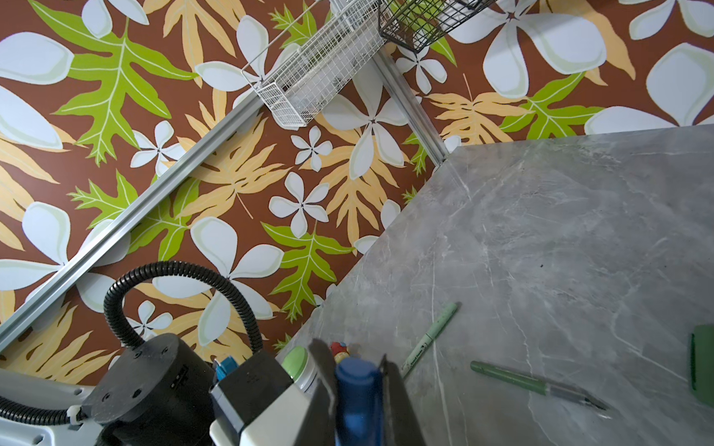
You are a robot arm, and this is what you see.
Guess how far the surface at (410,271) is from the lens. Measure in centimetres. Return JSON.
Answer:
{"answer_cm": 53.9}
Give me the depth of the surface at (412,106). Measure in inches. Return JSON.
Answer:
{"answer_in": 28.9}
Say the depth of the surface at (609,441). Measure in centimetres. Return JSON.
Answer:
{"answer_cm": 23.2}
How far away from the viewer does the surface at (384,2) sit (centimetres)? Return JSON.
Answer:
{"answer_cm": 52.3}
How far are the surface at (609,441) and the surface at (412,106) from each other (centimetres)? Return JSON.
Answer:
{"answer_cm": 67.6}
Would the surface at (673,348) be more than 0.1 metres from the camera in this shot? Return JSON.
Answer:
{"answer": true}
